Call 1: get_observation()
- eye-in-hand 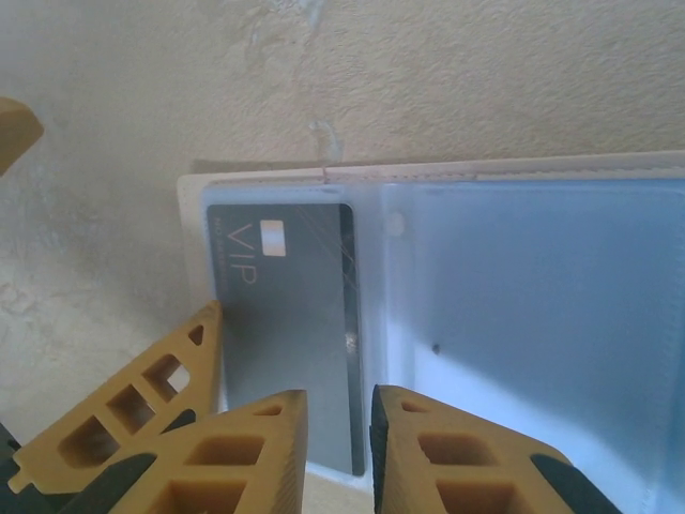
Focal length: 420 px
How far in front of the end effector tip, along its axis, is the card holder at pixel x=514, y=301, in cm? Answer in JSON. {"value_cm": 1.7}
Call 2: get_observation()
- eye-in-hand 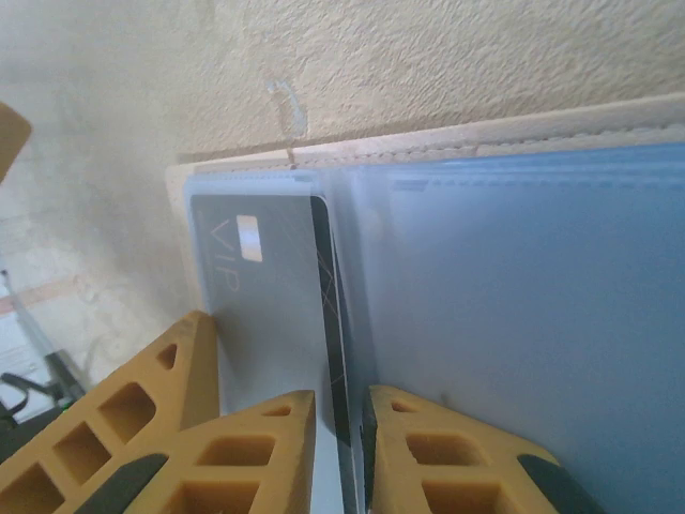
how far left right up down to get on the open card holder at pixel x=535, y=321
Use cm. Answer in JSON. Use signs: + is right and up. {"right_cm": 2.9, "up_cm": 3.6}
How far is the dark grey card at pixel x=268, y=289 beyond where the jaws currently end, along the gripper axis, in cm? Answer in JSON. {"value_cm": 2.0}
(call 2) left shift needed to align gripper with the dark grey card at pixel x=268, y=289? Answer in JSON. {"value": true}
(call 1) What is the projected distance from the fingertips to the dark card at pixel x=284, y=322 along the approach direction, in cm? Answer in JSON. {"value_cm": 4.2}
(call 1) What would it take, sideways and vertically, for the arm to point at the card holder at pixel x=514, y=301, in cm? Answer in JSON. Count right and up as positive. {"right_cm": 4.1, "up_cm": 1.7}
